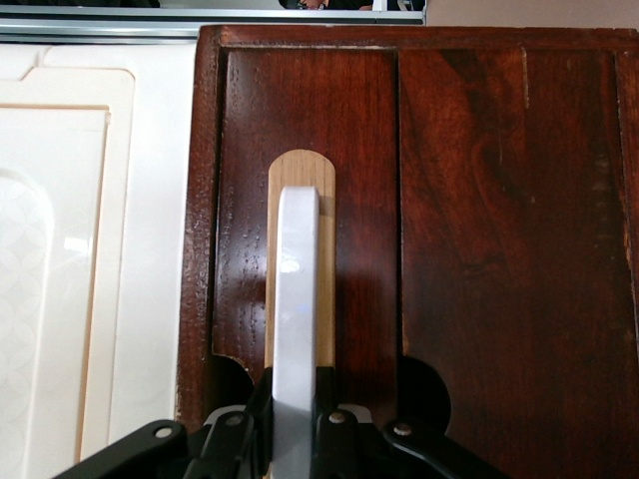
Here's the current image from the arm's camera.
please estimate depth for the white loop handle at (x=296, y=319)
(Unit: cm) From the viewpoint of this photo, the white loop handle at (x=296, y=319) is 13.7cm away.
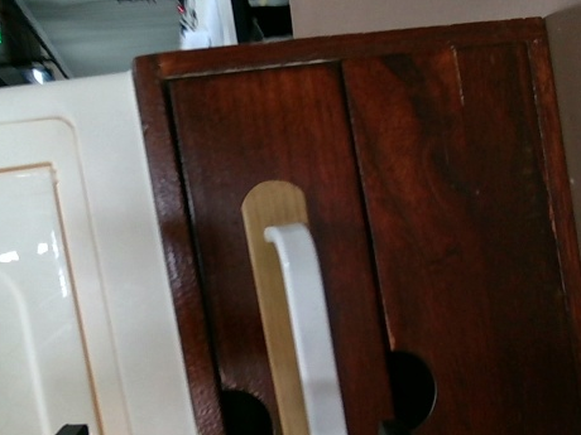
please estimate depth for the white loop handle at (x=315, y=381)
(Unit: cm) From the viewpoint of this photo, the white loop handle at (x=315, y=381) is 19.5cm away.
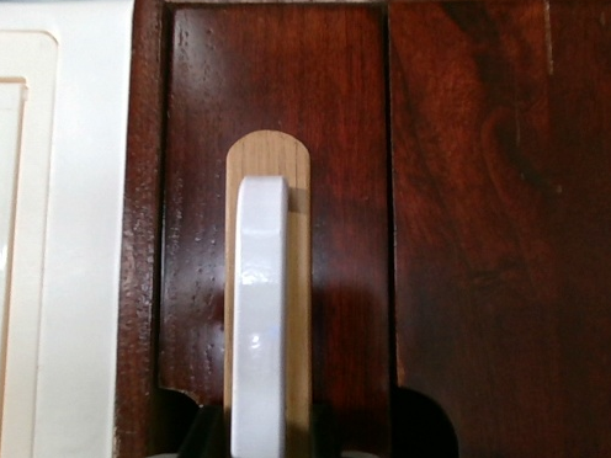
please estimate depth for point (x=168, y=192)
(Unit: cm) From the viewpoint of this photo, point (x=168, y=192) is 17.2cm away.
